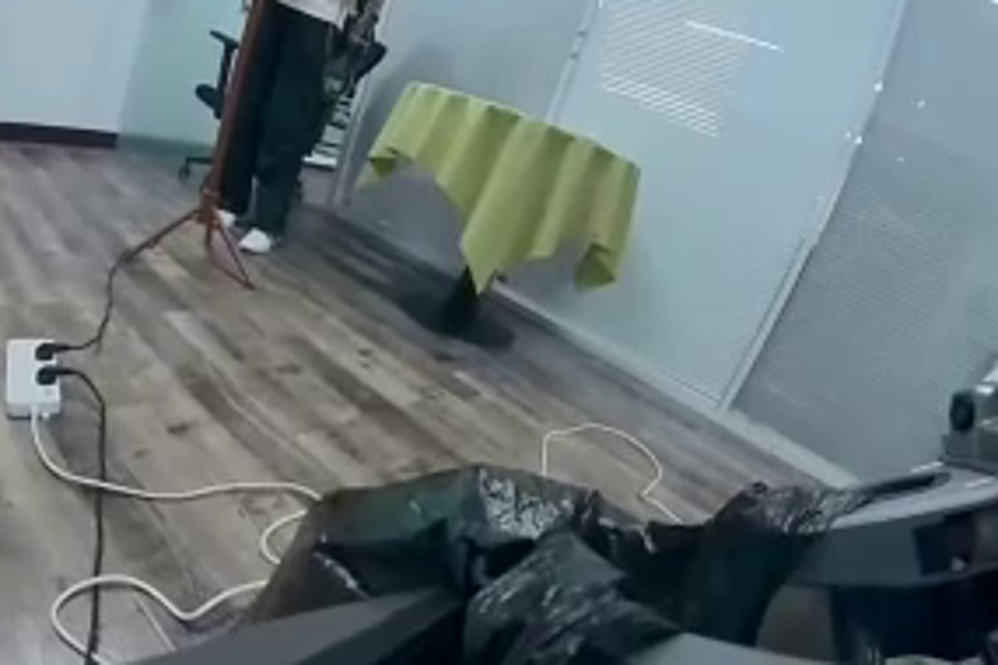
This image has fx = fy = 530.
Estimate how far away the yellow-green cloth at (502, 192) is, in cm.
142.3
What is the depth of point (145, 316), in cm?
118.8
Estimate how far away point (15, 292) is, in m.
1.051
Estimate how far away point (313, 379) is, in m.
1.202
